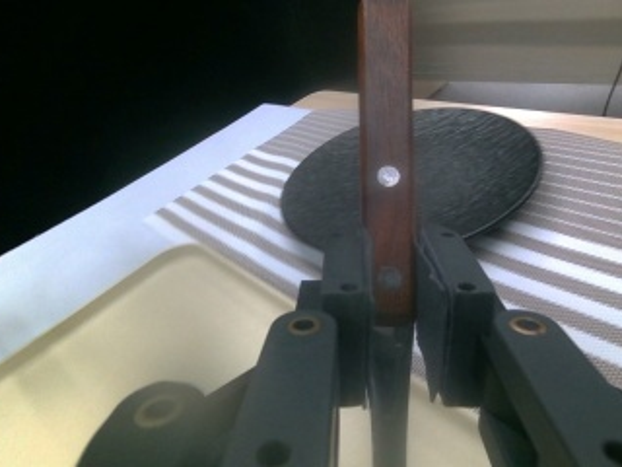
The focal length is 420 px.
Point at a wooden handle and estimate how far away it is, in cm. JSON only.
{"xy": [383, 55], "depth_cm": 9.7}
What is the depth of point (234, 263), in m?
0.334
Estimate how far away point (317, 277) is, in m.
0.297
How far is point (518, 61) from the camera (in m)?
1.400
